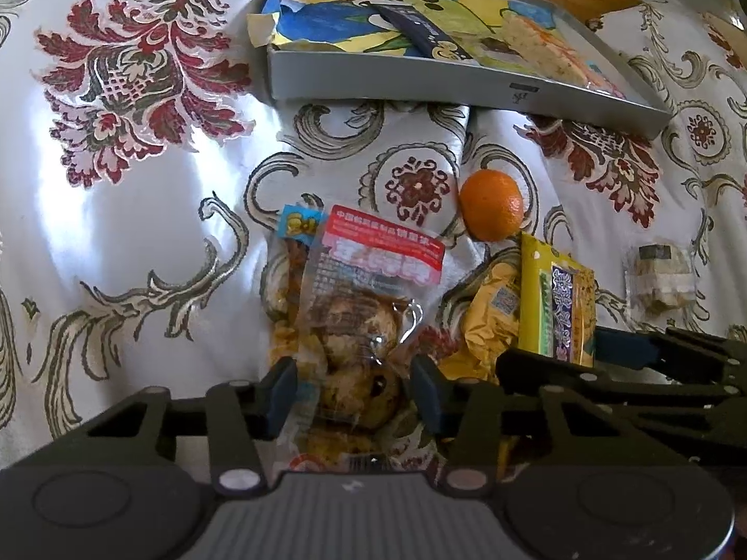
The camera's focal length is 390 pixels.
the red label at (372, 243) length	58 mm
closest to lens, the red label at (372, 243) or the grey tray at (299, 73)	the red label
